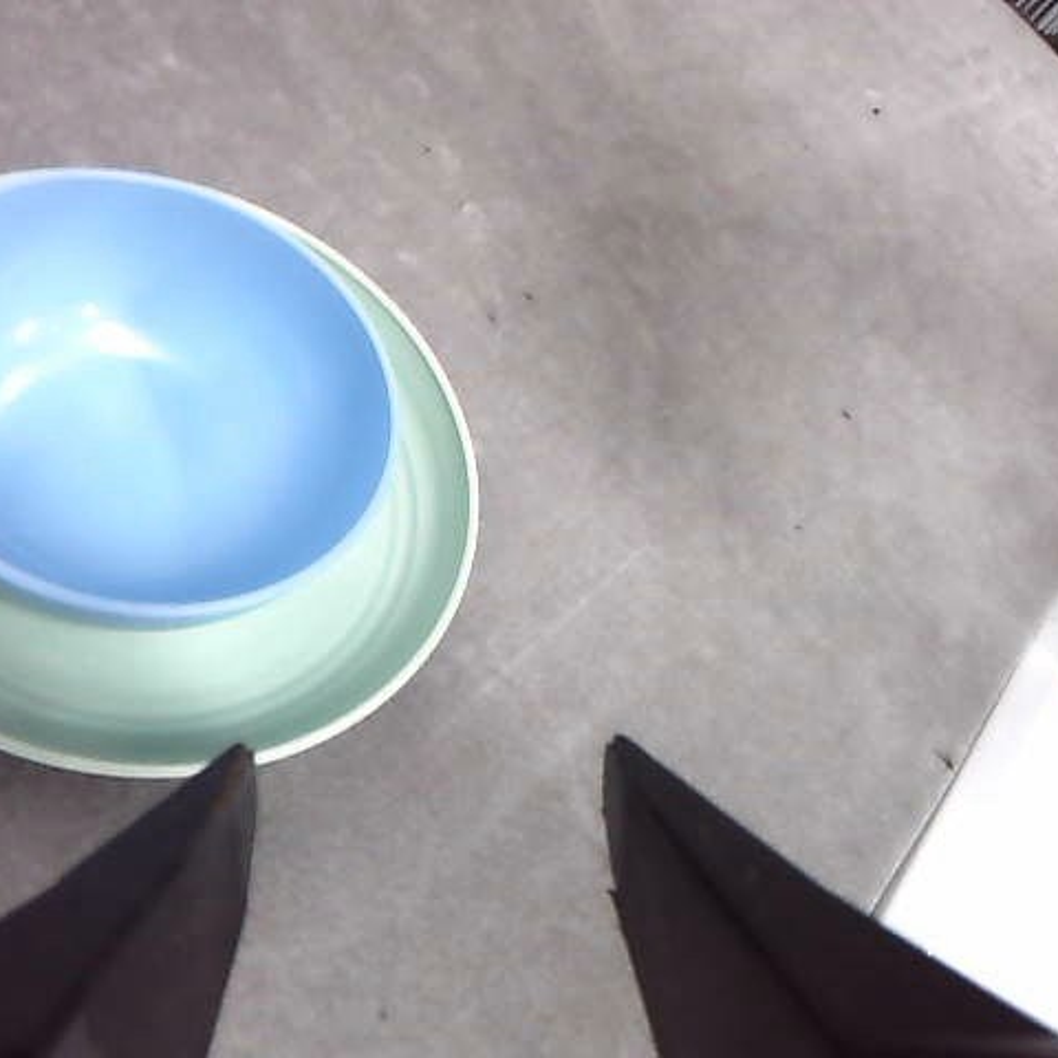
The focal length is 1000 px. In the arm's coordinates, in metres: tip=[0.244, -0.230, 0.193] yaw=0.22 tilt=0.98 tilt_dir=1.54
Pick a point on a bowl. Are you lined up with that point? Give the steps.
Bowl: at (124, 391)
Going straight down, the gripper lands at: (212, 987)
Offset right in the image ≈ -0.050 m
Offset up in the image ≈ 0.171 m
Image right, in the arm's axes = (cos(yaw), sin(yaw)) = (cos(0.22), sin(0.22)) = (0.976, 0.218)
Image up, in the arm's axes = (-sin(yaw), cos(yaw)) = (-0.218, 0.976)
Move = offset right * image right + offset up * image up = -0.050 * (0.976, 0.218) + 0.171 * (-0.218, 0.976) = (-0.086, 0.156) m
Goal = tip + move = (0.244, -0.230) + (-0.086, 0.156) = (0.158, -0.074) m
Length of the move = sqrt((-0.086)^2 + 0.156^2) = 0.178 m
Lined up (within 0.02 m)? 0.178 >= 0.02, so no
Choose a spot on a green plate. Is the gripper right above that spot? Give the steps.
Green plate: at (56, 688)
Going straight down, the gripper lands at: (212, 987)
Offset right in the image ≈ -0.051 m
Offset up in the image ≈ 0.068 m
Image right, in the arm's axes = (cos(yaw), sin(yaw)) = (cos(0.22), sin(0.22)) = (0.976, 0.218)
Image up, in the arm's axes = (-sin(yaw), cos(yaw)) = (-0.218, 0.976)
Move = offset right * image right + offset up * image up = -0.051 * (0.976, 0.218) + 0.068 * (-0.218, 0.976) = (-0.065, 0.055) m
Goal = tip + move = (0.244, -0.230) + (-0.065, 0.055) = (0.179, -0.175) m
Length of the move = sqrt((-0.065)^2 + 0.055^2) = 0.085 m
Lined up (within 0.02 m)? 0.085 >= 0.02, so no
